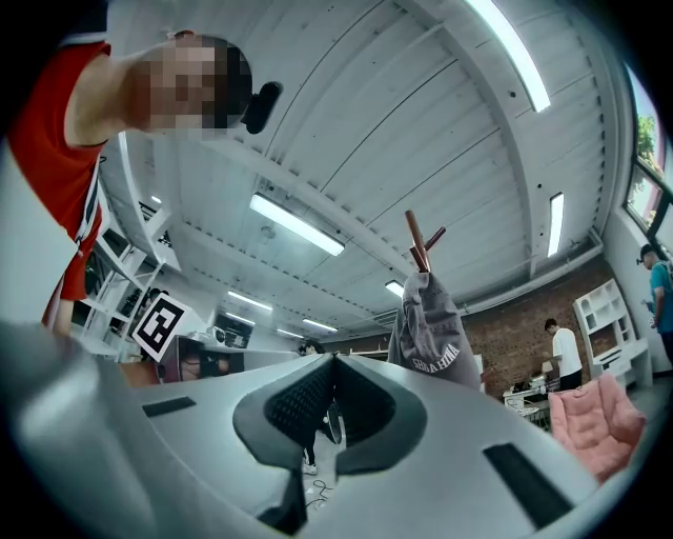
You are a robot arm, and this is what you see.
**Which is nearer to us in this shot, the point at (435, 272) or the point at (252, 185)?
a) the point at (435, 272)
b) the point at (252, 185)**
b

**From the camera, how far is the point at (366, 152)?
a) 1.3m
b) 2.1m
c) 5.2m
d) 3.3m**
a

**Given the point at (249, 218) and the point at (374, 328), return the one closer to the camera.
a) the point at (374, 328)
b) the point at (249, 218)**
b

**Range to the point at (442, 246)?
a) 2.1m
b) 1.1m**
a

